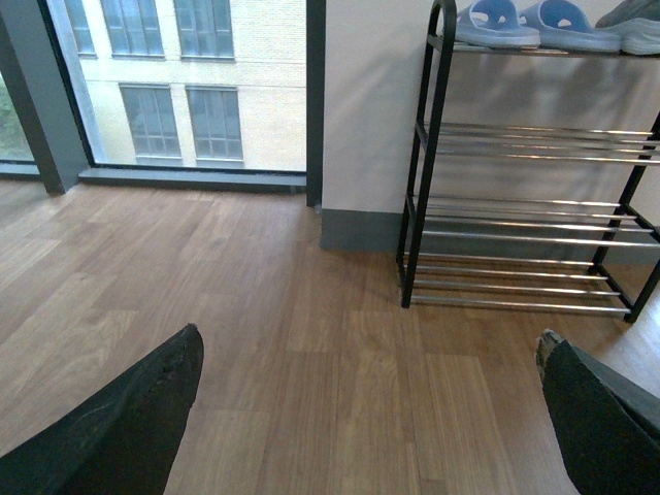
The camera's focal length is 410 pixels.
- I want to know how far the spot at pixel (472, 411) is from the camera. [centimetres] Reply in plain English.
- In camera coordinates, the spot at pixel (472, 411) has a depth of 66cm.
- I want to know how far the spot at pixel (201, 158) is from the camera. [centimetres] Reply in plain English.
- In camera coordinates, the spot at pixel (201, 158) has a depth of 154cm.
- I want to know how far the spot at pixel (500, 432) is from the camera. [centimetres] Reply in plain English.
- In camera coordinates, the spot at pixel (500, 432) has a depth of 63cm.
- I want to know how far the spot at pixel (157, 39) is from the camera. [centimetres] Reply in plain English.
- In camera coordinates, the spot at pixel (157, 39) has a depth of 134cm.
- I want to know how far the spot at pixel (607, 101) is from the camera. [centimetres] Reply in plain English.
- In camera coordinates, the spot at pixel (607, 101) has a depth of 84cm.
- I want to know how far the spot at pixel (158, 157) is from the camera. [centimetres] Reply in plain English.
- In camera coordinates, the spot at pixel (158, 157) has a depth of 155cm.
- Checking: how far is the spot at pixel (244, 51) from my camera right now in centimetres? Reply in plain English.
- From the viewpoint of this photo, the spot at pixel (244, 51) is 134cm away.
